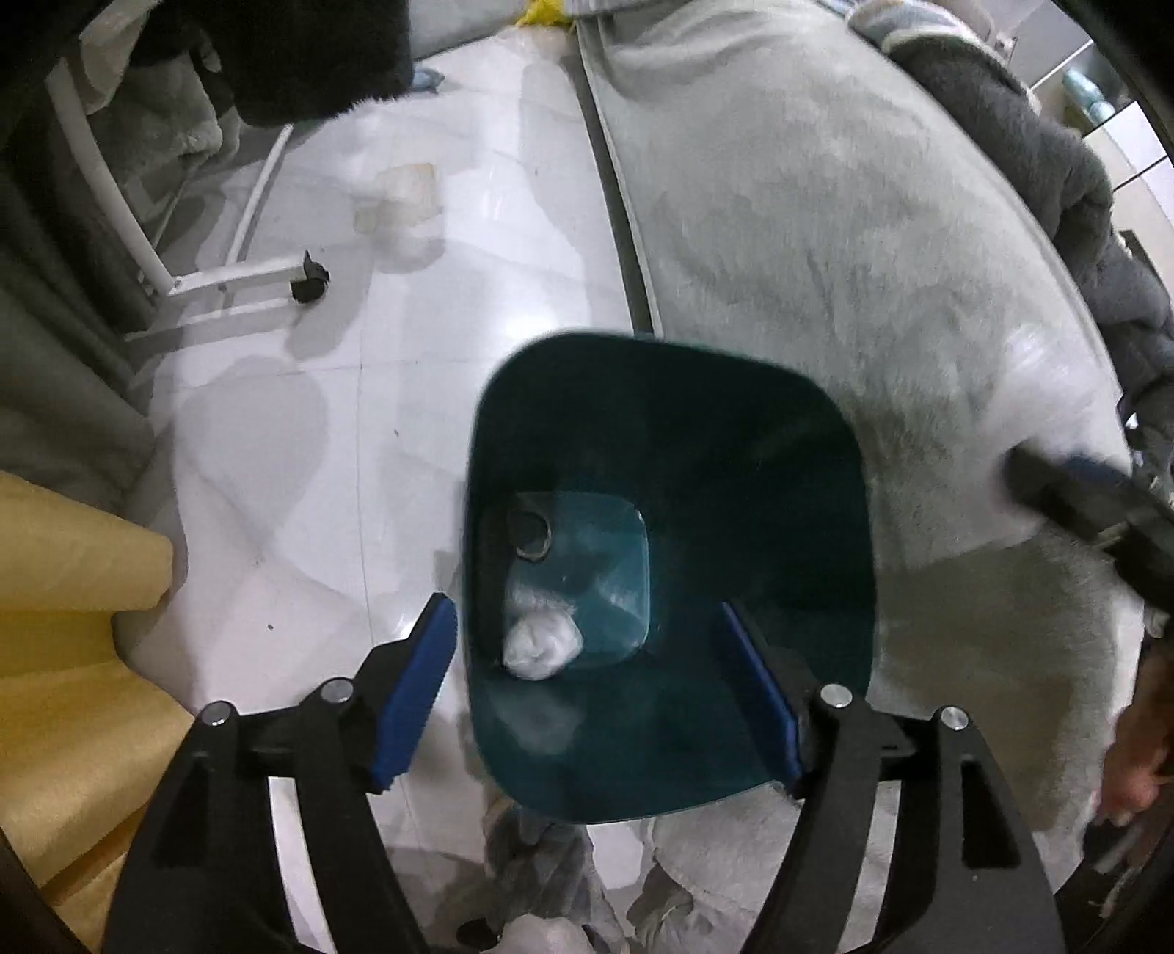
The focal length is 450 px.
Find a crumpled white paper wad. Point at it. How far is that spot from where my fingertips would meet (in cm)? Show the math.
Where the fingertips would meet: pixel (581, 603), depth: about 13.1 cm
Crumpled white paper wad: pixel (540, 646), depth: about 40.1 cm
Ahead = object depth - fingertip depth = 40.1 - 13.1 = 27.0 cm
Right of the fingertips: about -3.9 cm
Down from the fingertips: about 11.5 cm
Total distance = sqrt(ahead^2 + right^2 + down^2) = sqrt(27.0^2 + (-3.9)^2 + 11.5^2) = 29.6 cm
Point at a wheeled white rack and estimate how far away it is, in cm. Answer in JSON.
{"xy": [243, 279], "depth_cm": 36.4}
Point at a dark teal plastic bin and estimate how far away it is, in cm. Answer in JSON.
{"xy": [822, 470], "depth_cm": 25.6}
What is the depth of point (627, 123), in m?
0.467
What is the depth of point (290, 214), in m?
0.451
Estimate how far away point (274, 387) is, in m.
0.410
